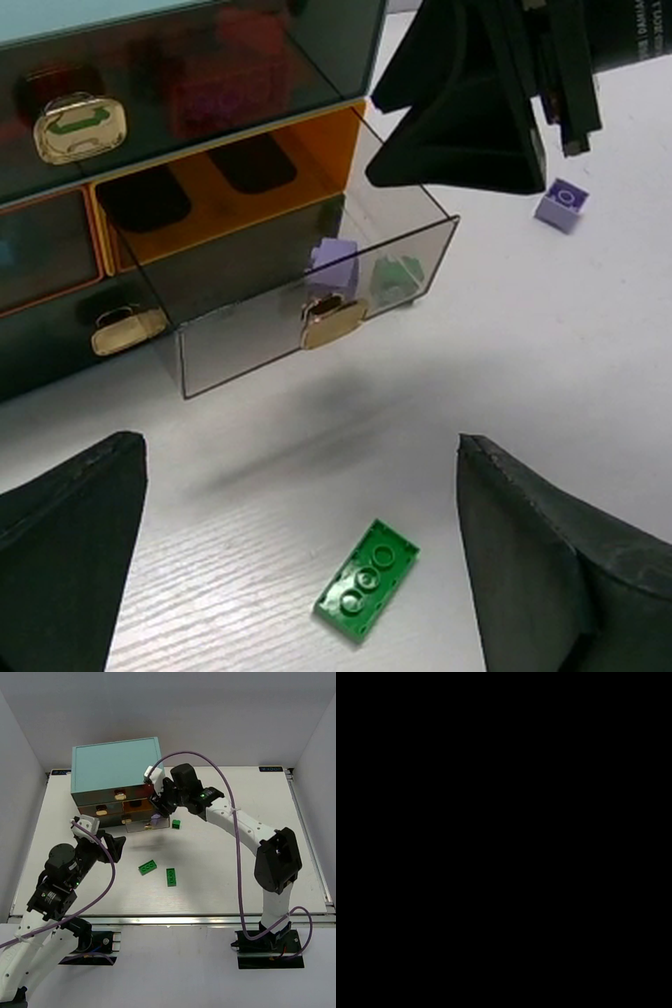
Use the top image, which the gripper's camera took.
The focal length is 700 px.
<question>Relative to the gripper, is the green plate seen at (367, 578) on the left? True or false?</question>
<answer>False</answer>
<question>How far ahead, along the approach direction, is the green plate seen at (367, 578) from the gripper fingers? Measure in inches. Round it. Write numbers in words.</question>
<answer>Three inches</answer>
